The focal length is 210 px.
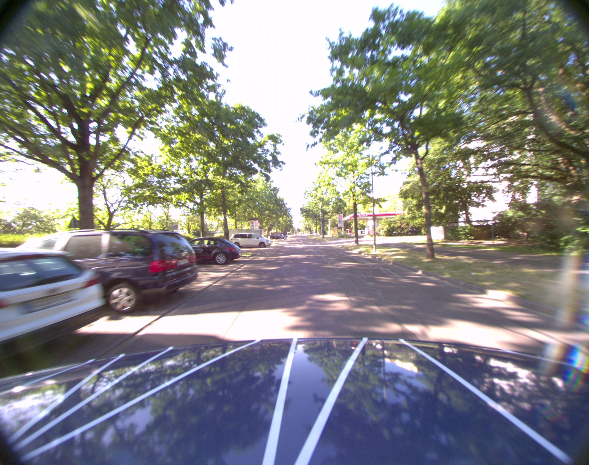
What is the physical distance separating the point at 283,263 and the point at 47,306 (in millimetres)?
9264

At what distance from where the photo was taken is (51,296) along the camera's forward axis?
8.63ft

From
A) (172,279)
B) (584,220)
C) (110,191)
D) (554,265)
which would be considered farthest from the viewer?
(110,191)

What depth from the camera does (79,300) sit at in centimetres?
298

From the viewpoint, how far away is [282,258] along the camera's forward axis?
13494 millimetres

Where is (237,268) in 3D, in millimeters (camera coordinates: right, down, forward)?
(-2903, 1668, 10338)

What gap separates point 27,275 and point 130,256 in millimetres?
1635

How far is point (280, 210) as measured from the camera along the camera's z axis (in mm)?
49074

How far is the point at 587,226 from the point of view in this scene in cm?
903

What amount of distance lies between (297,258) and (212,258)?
508 centimetres

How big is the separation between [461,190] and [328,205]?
27.4 meters

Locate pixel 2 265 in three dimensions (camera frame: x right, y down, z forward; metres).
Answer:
(-3.61, 0.38, 2.55)

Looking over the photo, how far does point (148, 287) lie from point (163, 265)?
50cm

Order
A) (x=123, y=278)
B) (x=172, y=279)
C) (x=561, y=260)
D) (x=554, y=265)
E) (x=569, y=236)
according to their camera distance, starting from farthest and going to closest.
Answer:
1. (x=569, y=236)
2. (x=561, y=260)
3. (x=554, y=265)
4. (x=172, y=279)
5. (x=123, y=278)

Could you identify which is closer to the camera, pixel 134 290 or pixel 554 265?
pixel 134 290

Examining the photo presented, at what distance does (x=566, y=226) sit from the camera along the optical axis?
9840 millimetres

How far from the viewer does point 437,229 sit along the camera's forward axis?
82.4 feet

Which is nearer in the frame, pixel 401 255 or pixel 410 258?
pixel 410 258

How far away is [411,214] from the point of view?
2474 cm

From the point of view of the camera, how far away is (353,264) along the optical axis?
10324 millimetres

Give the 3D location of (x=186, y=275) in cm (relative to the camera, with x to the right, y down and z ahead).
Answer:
(-270, 101, 513)

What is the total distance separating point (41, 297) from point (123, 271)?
63.7 inches
